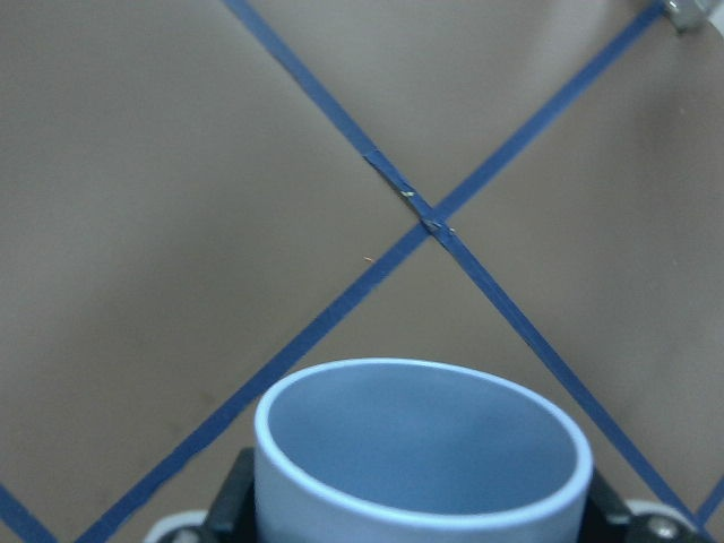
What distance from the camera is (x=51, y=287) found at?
0.24 meters

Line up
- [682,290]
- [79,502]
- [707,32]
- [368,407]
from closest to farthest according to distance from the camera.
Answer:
[368,407] → [79,502] → [682,290] → [707,32]

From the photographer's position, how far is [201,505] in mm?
248

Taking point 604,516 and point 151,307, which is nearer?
point 604,516

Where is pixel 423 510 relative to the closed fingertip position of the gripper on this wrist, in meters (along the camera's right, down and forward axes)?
(0.006, 0.016, 0.002)

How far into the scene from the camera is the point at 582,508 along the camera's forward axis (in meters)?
0.12

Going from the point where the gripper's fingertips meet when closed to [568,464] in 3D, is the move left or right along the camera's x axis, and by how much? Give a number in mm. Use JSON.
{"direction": "right", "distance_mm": 40}

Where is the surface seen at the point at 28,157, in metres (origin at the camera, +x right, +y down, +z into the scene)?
(-0.154, -0.053, 0.241)

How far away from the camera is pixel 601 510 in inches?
4.45

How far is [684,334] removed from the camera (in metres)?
0.33

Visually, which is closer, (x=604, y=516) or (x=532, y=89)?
(x=604, y=516)

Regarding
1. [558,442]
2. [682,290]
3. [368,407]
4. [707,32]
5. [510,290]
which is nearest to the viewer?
[558,442]

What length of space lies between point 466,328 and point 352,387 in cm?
12.7

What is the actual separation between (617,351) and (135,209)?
277mm

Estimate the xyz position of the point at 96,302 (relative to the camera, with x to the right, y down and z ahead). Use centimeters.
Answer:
(-12.4, 1.3, 24.3)

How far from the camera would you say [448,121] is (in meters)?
0.30

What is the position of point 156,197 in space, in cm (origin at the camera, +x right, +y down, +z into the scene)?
(-10.0, -3.7, 25.4)

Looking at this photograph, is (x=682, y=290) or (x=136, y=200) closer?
(x=136, y=200)

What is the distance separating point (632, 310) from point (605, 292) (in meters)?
0.02

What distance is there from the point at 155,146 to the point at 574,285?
24.1 cm

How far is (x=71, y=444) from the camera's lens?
0.24 m

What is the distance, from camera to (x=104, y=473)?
0.24 m

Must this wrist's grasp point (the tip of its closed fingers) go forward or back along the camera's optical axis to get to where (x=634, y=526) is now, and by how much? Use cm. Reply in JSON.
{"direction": "back", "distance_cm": 5.5}

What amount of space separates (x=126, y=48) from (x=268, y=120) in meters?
0.08

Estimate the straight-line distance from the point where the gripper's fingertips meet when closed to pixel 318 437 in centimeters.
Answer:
2.7

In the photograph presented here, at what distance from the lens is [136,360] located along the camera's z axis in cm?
24.5

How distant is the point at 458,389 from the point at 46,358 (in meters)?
0.18
